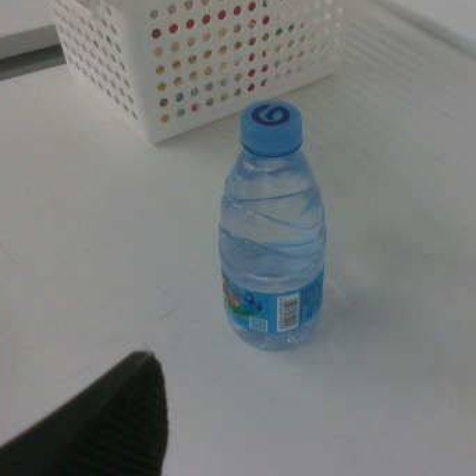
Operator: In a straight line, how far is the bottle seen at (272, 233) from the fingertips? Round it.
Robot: 22 cm.
